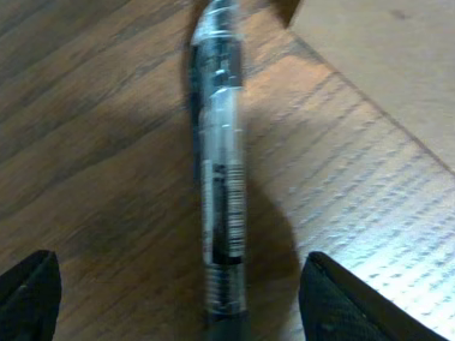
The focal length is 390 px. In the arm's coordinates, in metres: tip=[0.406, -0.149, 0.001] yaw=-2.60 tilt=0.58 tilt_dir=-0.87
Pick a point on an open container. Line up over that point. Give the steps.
Open container: pixel (439, 51)
Going straight down, the gripper lands at: (177, 264)
Error right in the picture ≈ 0.049 m
Error up in the picture ≈ 0.044 m
Picture right, in the arm's axes = (cos(yaw), sin(yaw)) = (cos(-2.60), sin(-2.60)) = (-0.857, -0.516)
Picture up, in the arm's axes = (-sin(yaw), cos(yaw)) = (0.516, -0.857)
Move = error right * picture right + error up * picture up = 0.049 * (-0.857, -0.516) + 0.044 * (0.516, -0.857) = (-0.019, -0.063) m
New position = tip + move = (0.406, -0.149) + (-0.019, -0.063) = (0.387, -0.212) m
Distance to move = sqrt((-0.019)^2 + (-0.063)^2) = 0.066 m
Lined up before the move (within 0.02 m)? 0.066 >= 0.02, so no
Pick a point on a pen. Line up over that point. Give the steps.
Pen: pixel (219, 159)
Going straight down, the gripper lands at: (177, 264)
Error right in the picture ≈ 0.011 m
Error up in the picture ≈ 0.027 m
Picture right, in the arm's axes = (cos(yaw), sin(yaw)) = (cos(-2.60), sin(-2.60)) = (-0.857, -0.516)
Picture up, in the arm's axes = (-sin(yaw), cos(yaw)) = (0.516, -0.857)
Move = error right * picture right + error up * picture up = 0.011 * (-0.857, -0.516) + 0.027 * (0.516, -0.857) = (0.005, -0.029) m
New position = tip + move = (0.406, -0.149) + (0.005, -0.029) = (0.411, -0.178) m
Distance to move = sqrt(0.005^2 + (-0.029)^2) = 0.029 m
Lined up before the move (within 0.02 m)? 0.029 >= 0.02, so no
